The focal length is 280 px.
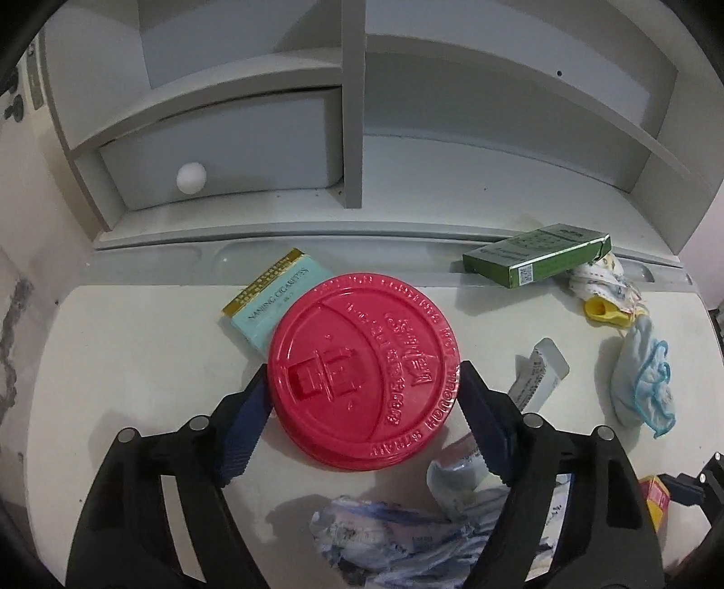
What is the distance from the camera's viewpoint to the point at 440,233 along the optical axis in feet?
0.60

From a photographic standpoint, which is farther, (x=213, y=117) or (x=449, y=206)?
(x=449, y=206)

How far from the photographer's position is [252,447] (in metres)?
0.08

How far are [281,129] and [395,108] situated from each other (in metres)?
0.16

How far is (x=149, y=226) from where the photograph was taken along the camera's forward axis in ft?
0.61

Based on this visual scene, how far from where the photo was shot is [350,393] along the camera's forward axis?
97mm

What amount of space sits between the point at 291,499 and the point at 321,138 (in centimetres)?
20.4

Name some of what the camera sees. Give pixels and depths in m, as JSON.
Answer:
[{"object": "pale cigarette pack", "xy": [270, 299], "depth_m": 0.134}, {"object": "closed drawer", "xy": [218, 148], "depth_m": 0.160}, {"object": "counter", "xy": [135, 362], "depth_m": 0.121}, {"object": "red lid", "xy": [364, 378], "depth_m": 0.100}]

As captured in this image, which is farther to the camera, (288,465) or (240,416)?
(288,465)

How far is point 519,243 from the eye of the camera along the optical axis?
15.9cm

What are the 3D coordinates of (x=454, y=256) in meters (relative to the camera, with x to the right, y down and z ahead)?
(0.060, -0.024, 0.173)

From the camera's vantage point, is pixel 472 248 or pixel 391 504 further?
pixel 472 248

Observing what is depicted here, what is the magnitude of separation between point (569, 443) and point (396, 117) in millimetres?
315

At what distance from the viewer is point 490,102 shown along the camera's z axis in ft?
0.77

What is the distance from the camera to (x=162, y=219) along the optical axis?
7.49 inches

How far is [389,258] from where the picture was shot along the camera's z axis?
17.1 centimetres

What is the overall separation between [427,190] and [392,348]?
15.8cm

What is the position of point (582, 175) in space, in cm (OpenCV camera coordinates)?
(32.2, -17.3, 28.4)
